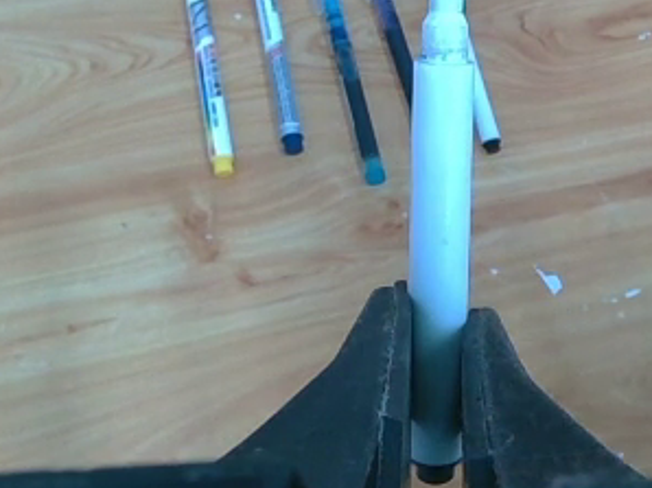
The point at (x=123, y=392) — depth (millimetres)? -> 380 mm
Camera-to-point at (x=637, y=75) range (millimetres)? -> 448 mm
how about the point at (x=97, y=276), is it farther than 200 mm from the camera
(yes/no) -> Yes
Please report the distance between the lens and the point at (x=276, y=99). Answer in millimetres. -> 423 mm
